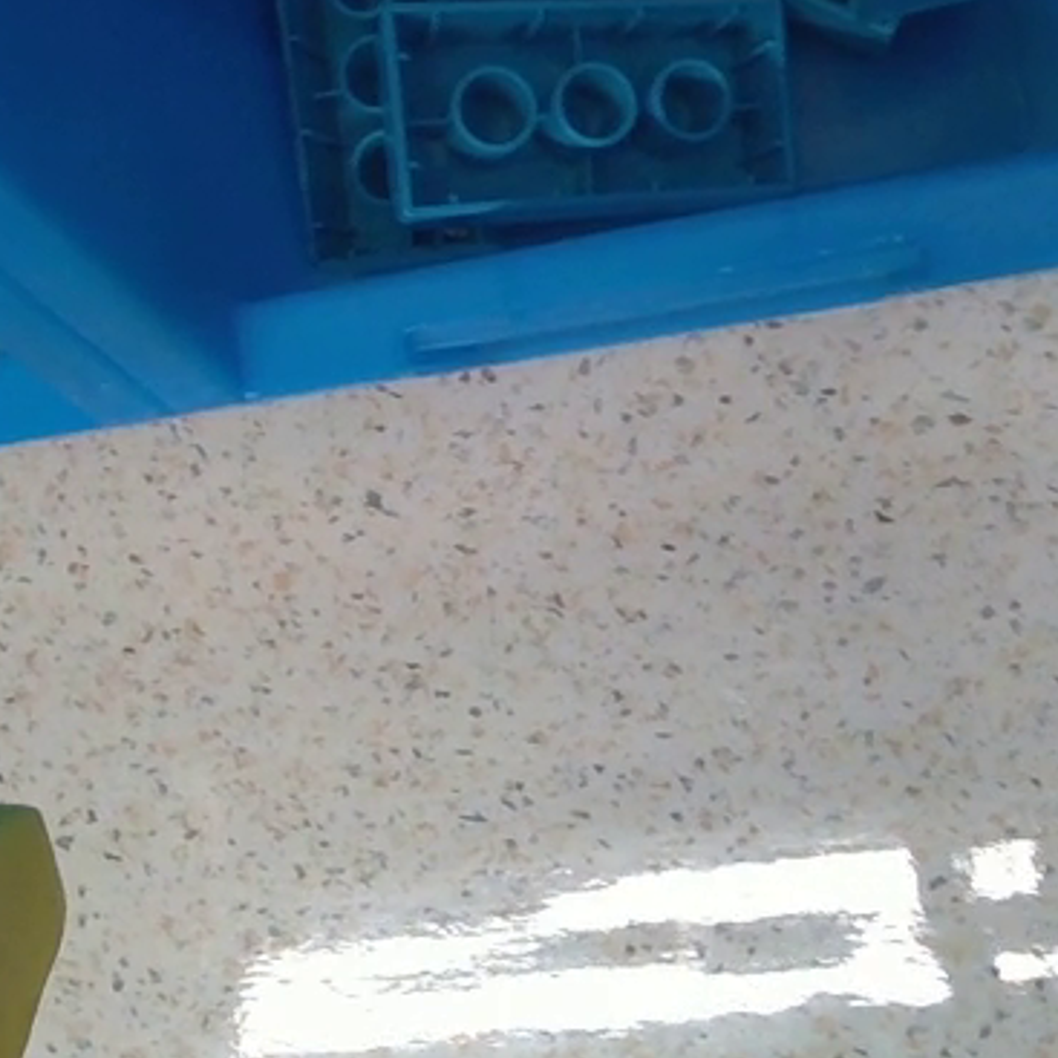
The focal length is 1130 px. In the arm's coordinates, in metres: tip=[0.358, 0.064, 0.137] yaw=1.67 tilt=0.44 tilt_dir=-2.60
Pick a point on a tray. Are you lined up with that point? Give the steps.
Tray: pixel (650, 289)
Spot straight below the gripper: (707, 577)
Gap right in the image ≈ -0.004 m
Gap up in the image ≈ 0.051 m
Image right, in the arm's axes = (cos(yaw), sin(yaw)) = (cos(1.67), sin(1.67)) = (-0.099, 0.995)
Image up, in the arm's axes = (-sin(yaw), cos(yaw)) = (-0.995, -0.099)
Move = gap right * image right + gap up * image up = -0.004 * (-0.099, 0.995) + 0.051 * (-0.995, -0.099) = (-0.050, -0.009) m
Goal = tip + move = (0.358, 0.064) + (-0.050, -0.009) = (0.308, 0.055) m
Length of the move = sqrt((-0.050)^2 + (-0.009)^2) = 0.051 m
Lined up (within 0.02 m)? 0.051 >= 0.02, so no
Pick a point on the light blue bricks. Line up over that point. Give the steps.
Light blue bricks: pixel (578, 110)
Spot straight below the gripper: (707, 577)
Gap right in the image ≈ -0.017 m
Gap up in the image ≈ 0.081 m
Image right, in the arm's axes = (cos(yaw), sin(yaw)) = (cos(1.67), sin(1.67)) = (-0.099, 0.995)
Image up, in the arm's axes = (-sin(yaw), cos(yaw)) = (-0.995, -0.099)
Move = gap right * image right + gap up * image up = -0.017 * (-0.099, 0.995) + 0.081 * (-0.995, -0.099) = (-0.079, -0.025) m
Goal = tip + move = (0.358, 0.064) + (-0.079, -0.025) = (0.279, 0.039) m
Length of the move = sqrt((-0.079)^2 + (-0.025)^2) = 0.083 m
Already lined up (within 0.02 m)? 0.083 >= 0.02, so no
